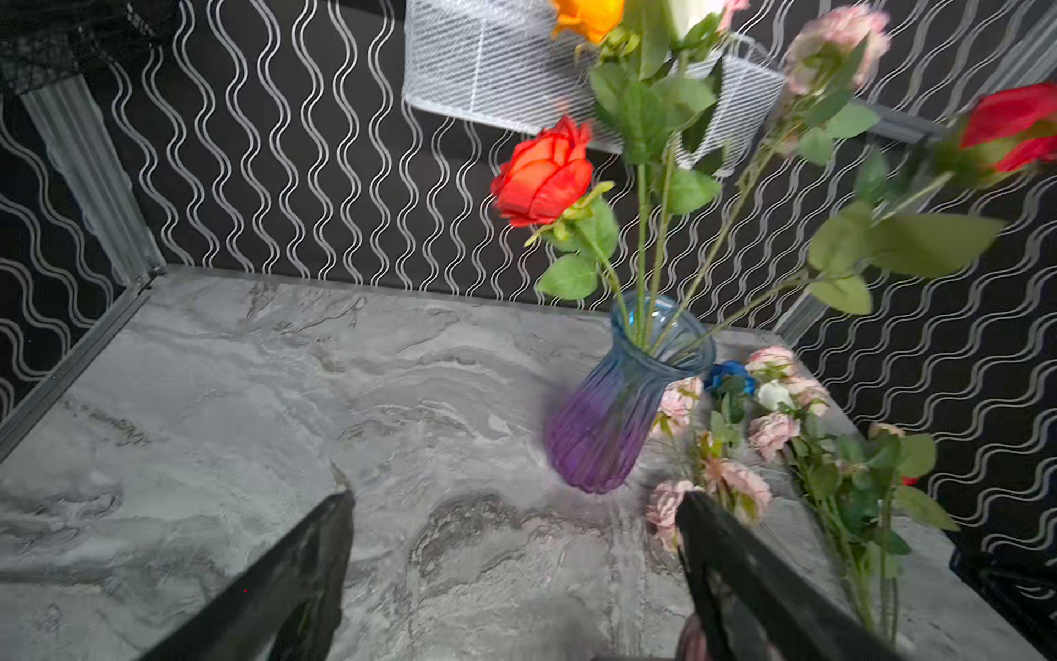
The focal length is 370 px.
farthest of the purple vase at pixel 603,421 and the orange-red rose at pixel 545,177: the purple vase
the orange-red rose at pixel 545,177 measured length: 8.1cm
grip width for the orange-red rose at pixel 545,177: 5.1cm
